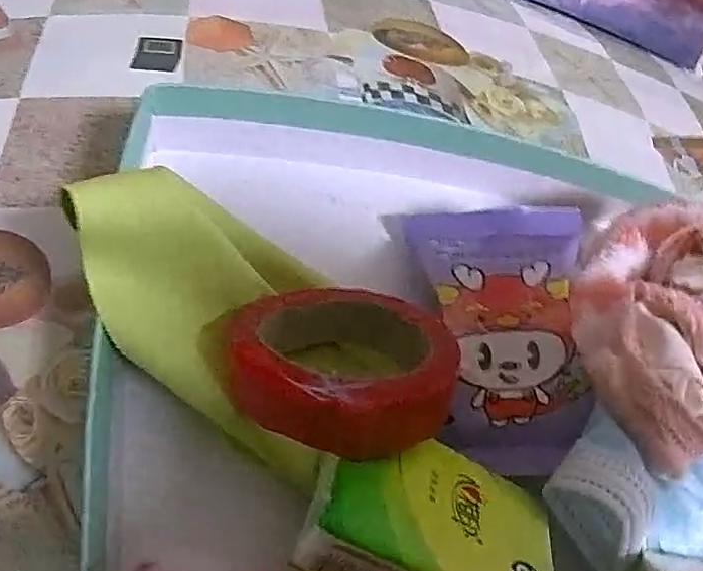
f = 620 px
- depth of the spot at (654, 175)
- 0.323m
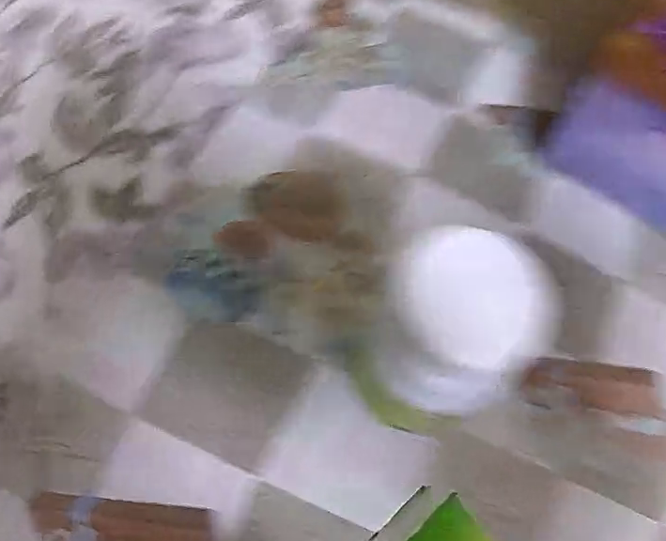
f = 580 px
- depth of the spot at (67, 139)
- 0.348m
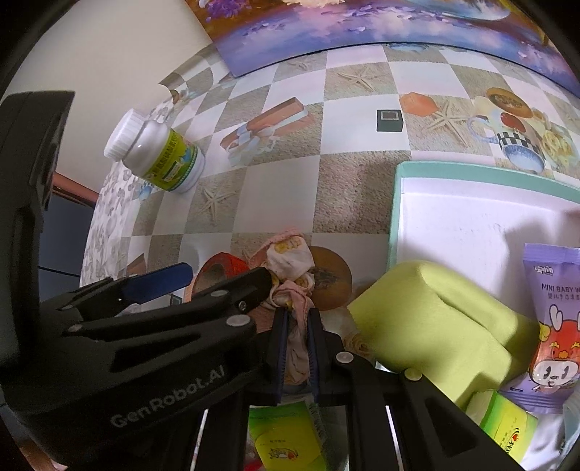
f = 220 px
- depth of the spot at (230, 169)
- 0.191m
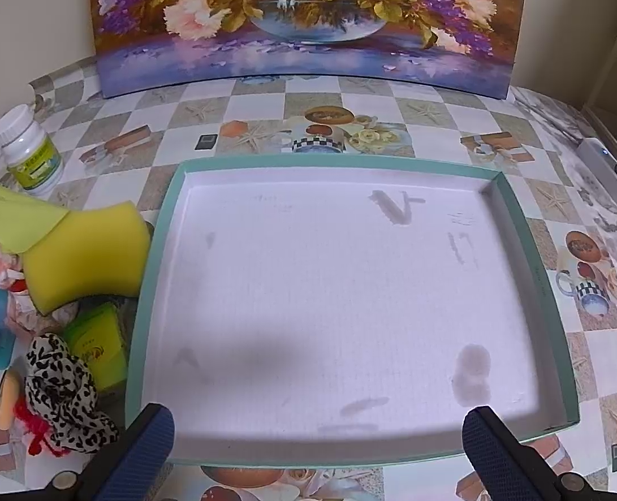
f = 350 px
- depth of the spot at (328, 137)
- 0.348m
